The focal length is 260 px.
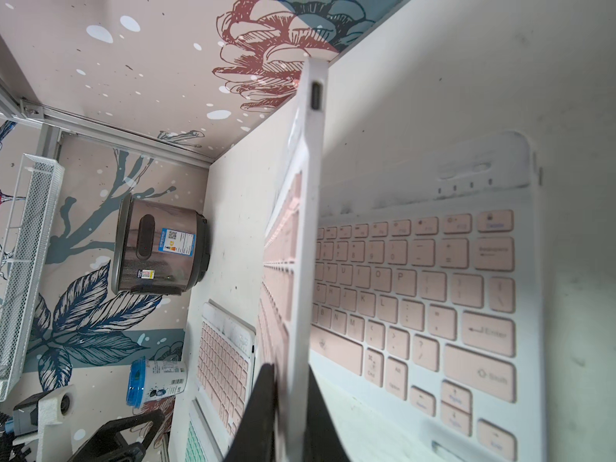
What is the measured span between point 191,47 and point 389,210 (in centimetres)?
33.9

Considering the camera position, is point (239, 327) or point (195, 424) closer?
point (239, 327)

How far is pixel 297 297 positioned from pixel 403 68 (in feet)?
0.66

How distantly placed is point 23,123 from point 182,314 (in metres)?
0.56

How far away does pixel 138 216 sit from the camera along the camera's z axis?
0.48 m

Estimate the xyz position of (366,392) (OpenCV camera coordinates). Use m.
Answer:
(0.037, 0.099, 0.177)

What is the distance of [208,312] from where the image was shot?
49.1cm

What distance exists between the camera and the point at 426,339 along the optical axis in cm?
15.0

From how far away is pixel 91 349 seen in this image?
601mm

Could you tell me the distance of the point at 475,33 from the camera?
0.16m

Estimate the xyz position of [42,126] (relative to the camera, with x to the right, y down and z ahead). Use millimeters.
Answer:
(-587, -215, 518)

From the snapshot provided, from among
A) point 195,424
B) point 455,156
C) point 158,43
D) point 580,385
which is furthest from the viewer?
point 195,424

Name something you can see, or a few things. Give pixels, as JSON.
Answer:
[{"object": "top pink keypad", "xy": [307, 208]}]

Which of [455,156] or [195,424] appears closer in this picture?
[455,156]

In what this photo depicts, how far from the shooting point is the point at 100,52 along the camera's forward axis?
35.7 centimetres

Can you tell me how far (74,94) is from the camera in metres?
0.47

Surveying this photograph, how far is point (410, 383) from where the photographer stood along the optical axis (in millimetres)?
155

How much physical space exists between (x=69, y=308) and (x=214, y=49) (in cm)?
64.8
